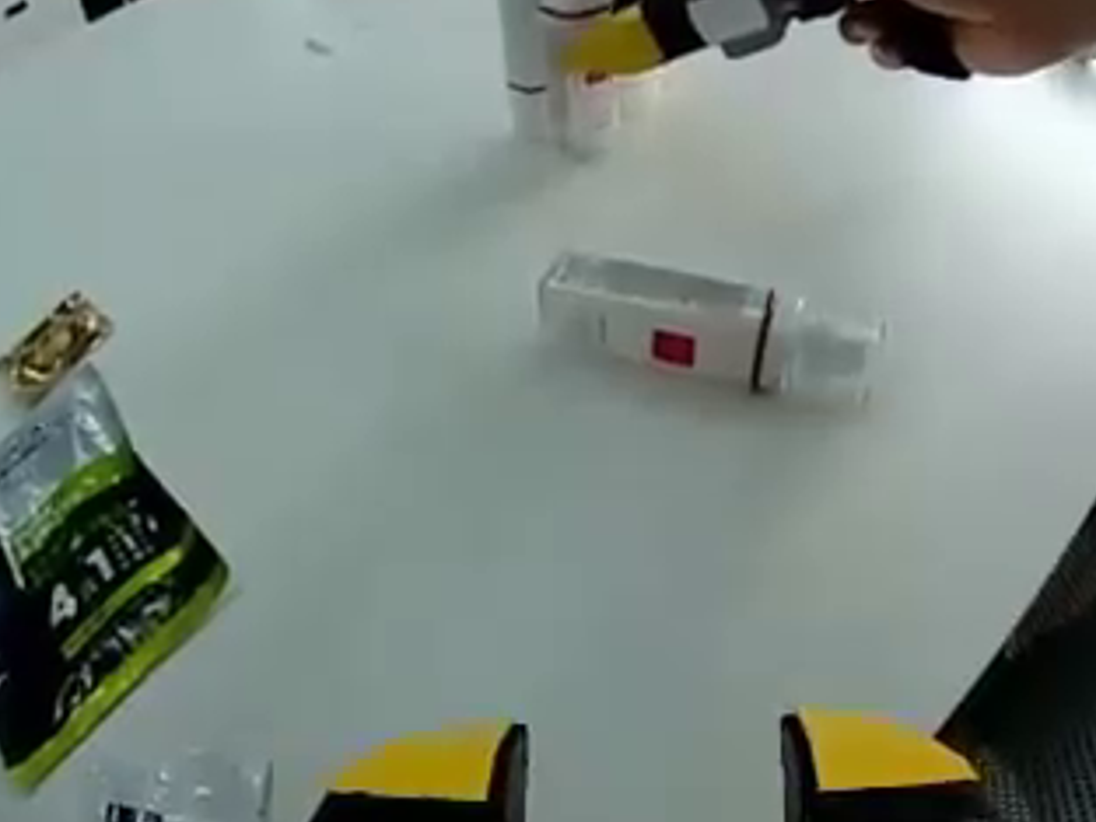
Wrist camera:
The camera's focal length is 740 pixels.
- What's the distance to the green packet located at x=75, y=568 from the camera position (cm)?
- 20.1 cm from the camera.
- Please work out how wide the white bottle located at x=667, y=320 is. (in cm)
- Roughly 3.3 cm.
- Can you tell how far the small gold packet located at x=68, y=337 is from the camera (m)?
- Maybe 0.282 m.
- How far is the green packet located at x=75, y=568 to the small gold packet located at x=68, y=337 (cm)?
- The distance is about 14.4 cm.
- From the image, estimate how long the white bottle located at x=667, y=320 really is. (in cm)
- My estimate is 12.0 cm.
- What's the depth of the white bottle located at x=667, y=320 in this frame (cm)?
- It's roughly 25.6 cm from the lens.
